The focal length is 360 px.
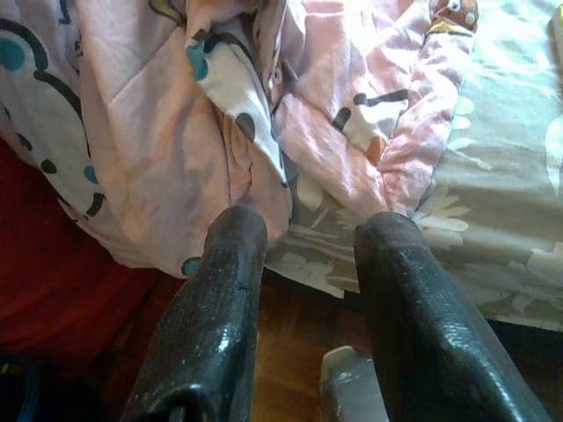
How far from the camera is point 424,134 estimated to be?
0.964ft

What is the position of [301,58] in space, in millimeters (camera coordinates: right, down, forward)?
(18, -132, 310)

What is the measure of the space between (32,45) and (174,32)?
144 millimetres

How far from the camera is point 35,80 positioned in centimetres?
33.7

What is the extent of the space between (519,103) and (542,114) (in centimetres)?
2.1

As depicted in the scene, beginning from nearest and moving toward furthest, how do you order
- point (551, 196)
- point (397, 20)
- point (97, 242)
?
point (551, 196)
point (397, 20)
point (97, 242)

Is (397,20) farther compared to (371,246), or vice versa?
(397,20)

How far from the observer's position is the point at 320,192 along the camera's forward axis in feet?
1.044

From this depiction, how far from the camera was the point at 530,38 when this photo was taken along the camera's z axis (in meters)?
0.344

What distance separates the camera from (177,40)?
29.2 centimetres

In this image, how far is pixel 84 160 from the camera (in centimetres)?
37.6

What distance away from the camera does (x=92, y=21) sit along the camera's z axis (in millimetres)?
269

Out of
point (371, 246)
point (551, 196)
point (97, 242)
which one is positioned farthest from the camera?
point (97, 242)

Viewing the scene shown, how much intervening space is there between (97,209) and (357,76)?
1.056ft

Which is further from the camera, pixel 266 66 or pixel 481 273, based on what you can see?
pixel 481 273

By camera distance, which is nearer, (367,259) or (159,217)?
(367,259)

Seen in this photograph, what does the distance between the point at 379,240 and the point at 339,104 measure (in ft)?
0.797

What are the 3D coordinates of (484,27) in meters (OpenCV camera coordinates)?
(0.205, -0.183, 0.353)

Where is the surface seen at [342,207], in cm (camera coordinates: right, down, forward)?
(5.5, -0.2, 31.3)

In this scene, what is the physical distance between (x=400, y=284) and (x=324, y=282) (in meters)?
0.423

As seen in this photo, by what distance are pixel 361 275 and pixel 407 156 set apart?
0.217 meters

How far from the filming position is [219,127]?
304mm

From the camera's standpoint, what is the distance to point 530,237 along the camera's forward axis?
0.295 metres
